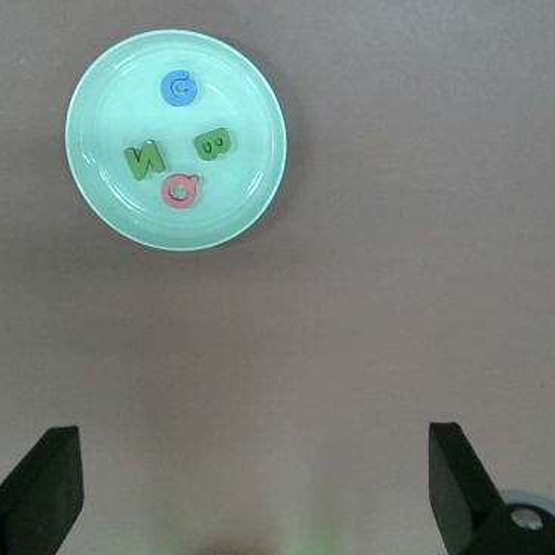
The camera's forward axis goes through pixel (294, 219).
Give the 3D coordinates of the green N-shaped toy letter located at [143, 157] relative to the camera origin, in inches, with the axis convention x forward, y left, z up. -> 21.5, 5.5, 2.3
